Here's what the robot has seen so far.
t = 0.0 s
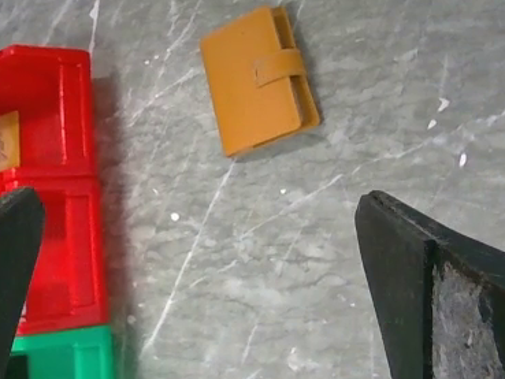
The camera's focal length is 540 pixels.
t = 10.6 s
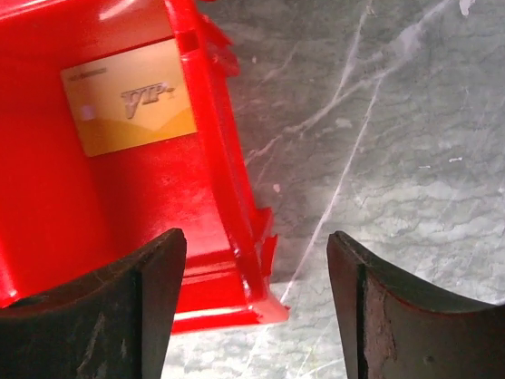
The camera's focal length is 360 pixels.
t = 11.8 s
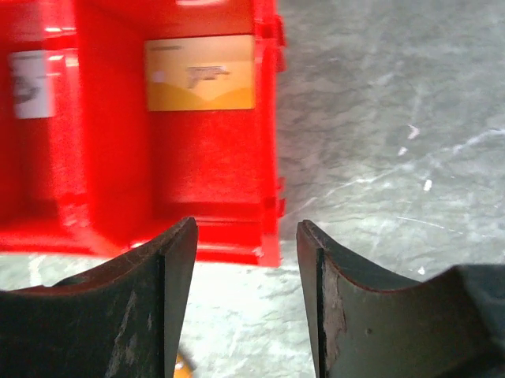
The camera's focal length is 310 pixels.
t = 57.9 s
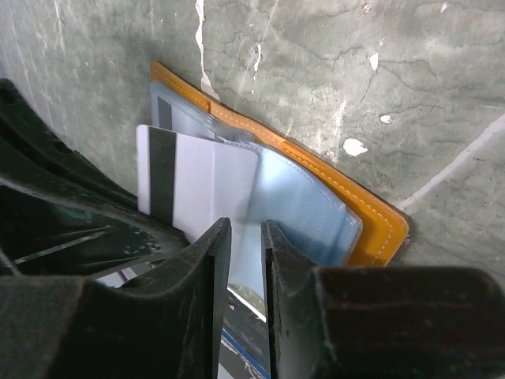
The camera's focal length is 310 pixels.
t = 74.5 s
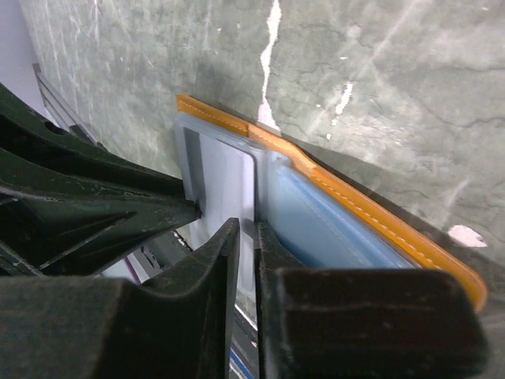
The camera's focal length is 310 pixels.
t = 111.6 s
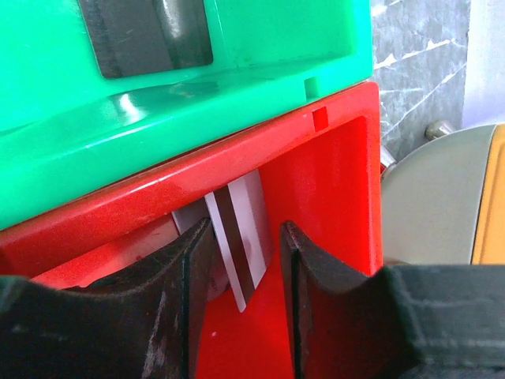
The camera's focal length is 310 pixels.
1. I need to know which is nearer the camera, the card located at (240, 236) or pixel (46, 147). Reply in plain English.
Pixel (46, 147) is closer.
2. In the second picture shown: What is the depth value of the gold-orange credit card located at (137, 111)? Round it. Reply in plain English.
It's 22 centimeters away.
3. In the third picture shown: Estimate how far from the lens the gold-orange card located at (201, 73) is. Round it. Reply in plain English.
Its depth is about 24 centimeters.
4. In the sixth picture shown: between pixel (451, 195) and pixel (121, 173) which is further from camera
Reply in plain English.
Pixel (451, 195).
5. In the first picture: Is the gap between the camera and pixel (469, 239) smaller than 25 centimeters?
Yes
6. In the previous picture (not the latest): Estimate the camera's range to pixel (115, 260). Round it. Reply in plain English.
Depth: 17 centimeters.
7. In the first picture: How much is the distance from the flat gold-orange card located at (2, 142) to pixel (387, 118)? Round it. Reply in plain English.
Best guess: 39 centimeters.
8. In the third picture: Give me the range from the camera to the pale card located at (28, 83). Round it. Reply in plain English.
About 26 centimeters from the camera.
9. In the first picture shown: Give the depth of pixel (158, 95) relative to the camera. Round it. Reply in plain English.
47 centimeters or so.
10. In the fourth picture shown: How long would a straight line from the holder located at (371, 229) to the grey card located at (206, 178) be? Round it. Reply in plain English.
Roughly 7 centimeters.
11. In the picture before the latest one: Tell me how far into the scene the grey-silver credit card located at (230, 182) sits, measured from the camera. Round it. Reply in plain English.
Approximately 15 centimeters.
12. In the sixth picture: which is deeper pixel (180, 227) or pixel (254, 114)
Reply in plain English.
Pixel (180, 227) is farther.
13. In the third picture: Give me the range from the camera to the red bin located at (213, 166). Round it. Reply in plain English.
25 centimeters from the camera.
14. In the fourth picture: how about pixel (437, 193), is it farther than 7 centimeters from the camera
Yes
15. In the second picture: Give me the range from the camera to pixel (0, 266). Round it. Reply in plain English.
The camera is 16 centimeters from pixel (0, 266).
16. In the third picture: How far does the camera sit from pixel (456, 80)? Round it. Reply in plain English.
Roughly 22 centimeters.
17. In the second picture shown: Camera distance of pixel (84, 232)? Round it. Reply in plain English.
About 22 centimeters.
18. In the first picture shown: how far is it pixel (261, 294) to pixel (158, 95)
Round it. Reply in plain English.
approx 20 centimeters
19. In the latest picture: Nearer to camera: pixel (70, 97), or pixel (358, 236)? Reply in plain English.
Pixel (70, 97) is in front.
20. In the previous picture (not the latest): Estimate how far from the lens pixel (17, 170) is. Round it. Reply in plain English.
The depth is 12 centimeters.
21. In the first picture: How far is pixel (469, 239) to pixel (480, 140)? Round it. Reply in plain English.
That's roughly 29 centimeters.
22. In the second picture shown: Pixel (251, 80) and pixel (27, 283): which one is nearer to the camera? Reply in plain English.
Pixel (27, 283).
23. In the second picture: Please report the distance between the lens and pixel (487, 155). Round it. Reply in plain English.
Looks like 19 centimeters.
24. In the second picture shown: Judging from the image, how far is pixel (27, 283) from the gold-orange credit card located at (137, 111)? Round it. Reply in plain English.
Close to 11 centimeters.
